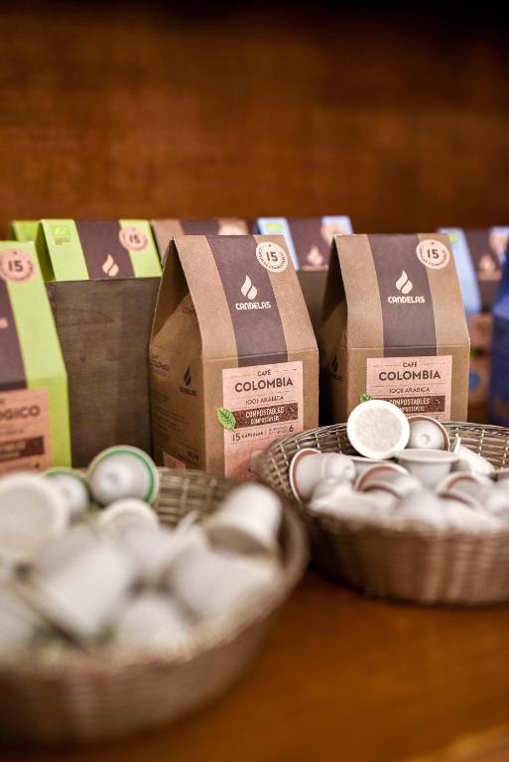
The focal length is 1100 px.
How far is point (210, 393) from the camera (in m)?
0.593
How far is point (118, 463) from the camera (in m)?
0.537
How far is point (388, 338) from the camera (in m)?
0.638
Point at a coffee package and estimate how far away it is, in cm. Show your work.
Position in the image: (229, 352)
Edges: (221, 471), (237, 237)
Size in pixels = sqrt((237 - 221)^2 + (471 - 237)^2) = 235 px
True size ≈ 13.0 cm
Depth = focal length * true size / size in pixels = 1100 * 13.0 / 235 = 60.9 cm
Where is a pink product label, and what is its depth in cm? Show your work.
Position in the image: (259, 410)
Edges: (225, 474), (284, 362)
Size in pixels = sqrt((284 - 225)^2 + (474 - 362)^2) = 127 px
True size ≈ 7.0 cm
Depth = focal length * true size / size in pixels = 1100 * 7.0 / 127 = 60.6 cm
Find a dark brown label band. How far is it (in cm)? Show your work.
Position in the image: (249, 301)
Edges: (229, 236), (269, 362)
Size in pixels = sqrt((269 - 229)^2 + (362 - 236)^2) = 132 px
True size ≈ 7.4 cm
Depth = focal length * true size / size in pixels = 1100 * 7.4 / 132 = 61.7 cm
